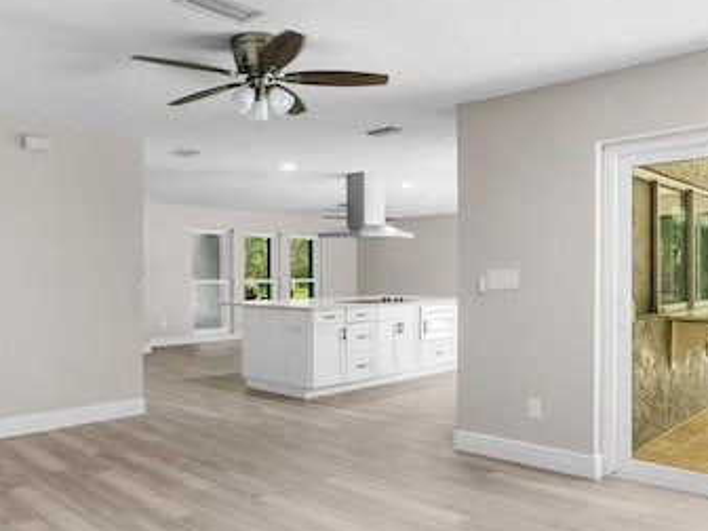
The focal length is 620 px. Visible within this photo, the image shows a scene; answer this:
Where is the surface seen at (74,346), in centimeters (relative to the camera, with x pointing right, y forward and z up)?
(-229, 491, -67)

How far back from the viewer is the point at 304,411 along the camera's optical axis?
5.53 m

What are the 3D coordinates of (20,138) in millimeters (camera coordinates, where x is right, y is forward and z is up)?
(-2564, 4621, 972)

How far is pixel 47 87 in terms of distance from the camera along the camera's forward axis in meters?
3.91

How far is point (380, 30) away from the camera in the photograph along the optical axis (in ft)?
10.2

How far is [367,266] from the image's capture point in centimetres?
1321

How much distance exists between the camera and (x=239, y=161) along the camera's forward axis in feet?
20.9

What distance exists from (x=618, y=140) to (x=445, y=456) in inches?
89.8

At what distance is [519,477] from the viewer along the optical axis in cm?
378

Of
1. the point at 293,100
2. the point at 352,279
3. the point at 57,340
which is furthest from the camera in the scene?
the point at 352,279

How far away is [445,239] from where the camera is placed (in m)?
12.0

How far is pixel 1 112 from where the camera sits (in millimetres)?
4505

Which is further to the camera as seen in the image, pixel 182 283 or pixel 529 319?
pixel 182 283

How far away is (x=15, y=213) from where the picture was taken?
459cm

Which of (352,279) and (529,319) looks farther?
(352,279)

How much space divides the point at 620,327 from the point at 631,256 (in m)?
0.45

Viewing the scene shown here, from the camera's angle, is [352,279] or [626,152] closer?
[626,152]

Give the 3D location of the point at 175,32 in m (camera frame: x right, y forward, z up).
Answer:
(-0.89, 3.05, 1.15)

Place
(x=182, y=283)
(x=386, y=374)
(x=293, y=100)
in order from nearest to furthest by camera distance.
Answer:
(x=293, y=100) → (x=386, y=374) → (x=182, y=283)

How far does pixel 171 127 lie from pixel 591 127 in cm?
312

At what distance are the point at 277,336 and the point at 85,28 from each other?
155 inches

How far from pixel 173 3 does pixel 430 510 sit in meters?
2.75

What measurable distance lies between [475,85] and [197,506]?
3.00m
